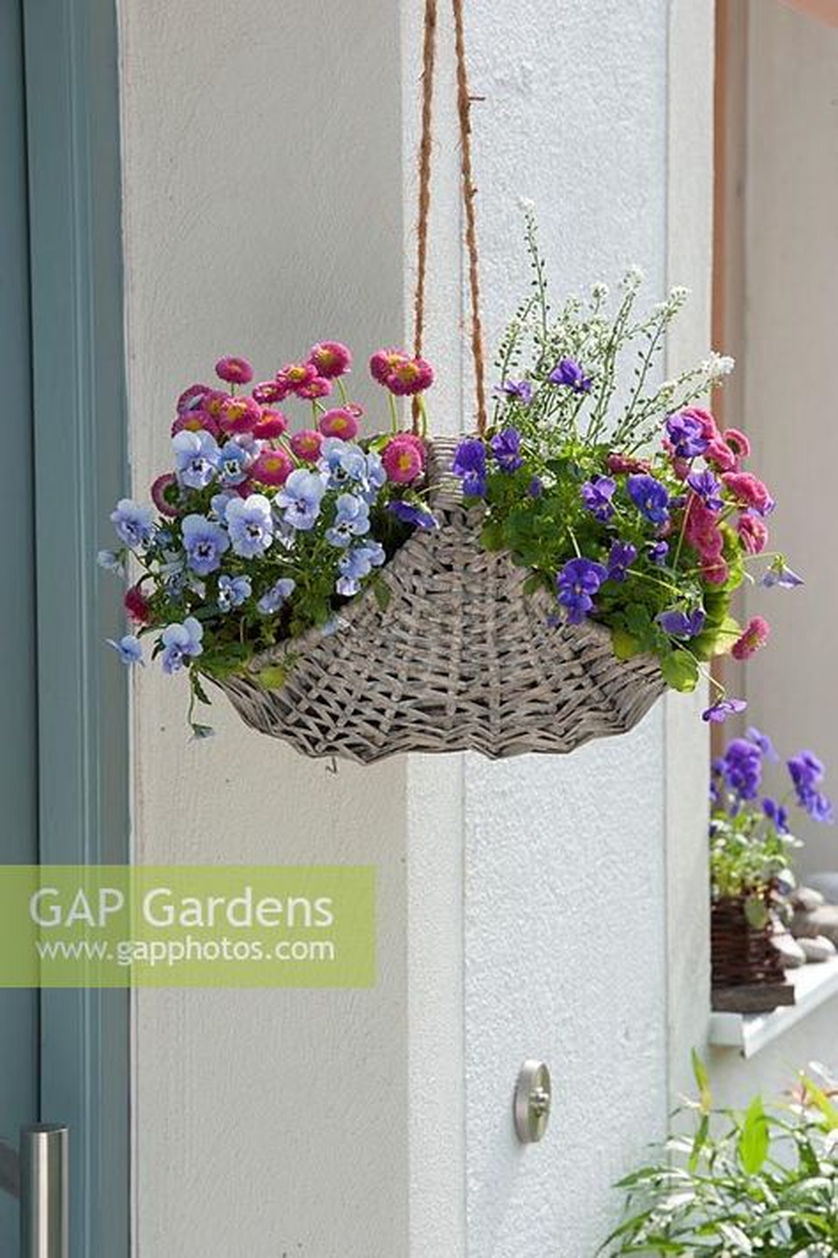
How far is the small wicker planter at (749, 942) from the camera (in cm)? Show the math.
Endpoints: (739, 898), (739, 986)
Actual span ≈ 11.2 cm
Span in pixels = 986 - 898 = 88 px
Focal length ≈ 3630 px
Depth = focal length * actual span / span in pixels = 3630 * 11.2 / 88 = 462.0 cm
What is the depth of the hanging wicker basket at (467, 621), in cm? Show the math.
Endpoints: (454, 438), (225, 698)
Actual span ≈ 26.2 cm
Span in pixels = sqrt((454 - 225)^2 + (698 - 438)^2) = 346 px
Depth = focal length * actual span / span in pixels = 3630 * 26.2 / 346 = 274.9 cm
